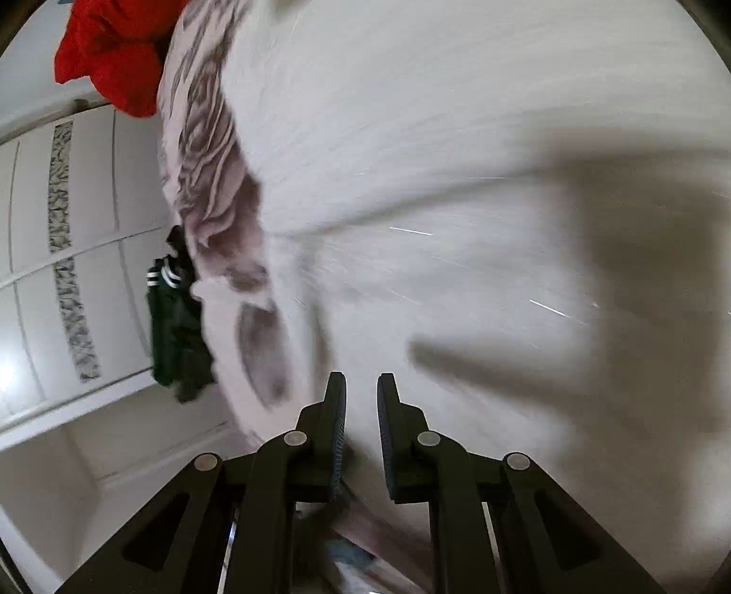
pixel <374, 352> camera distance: 0.19 m.
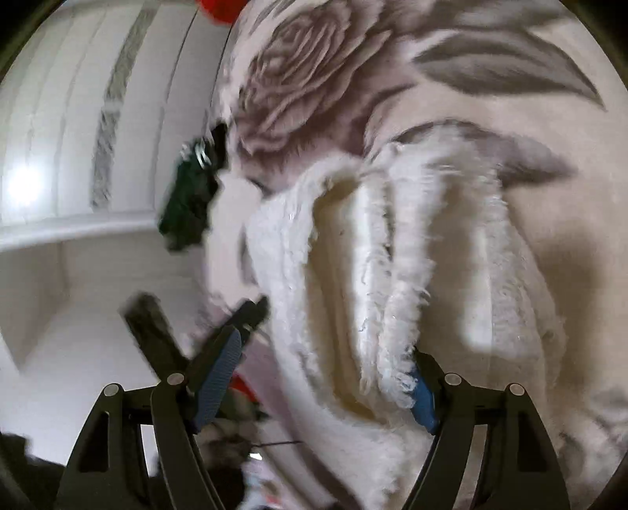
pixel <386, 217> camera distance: 0.10 m.
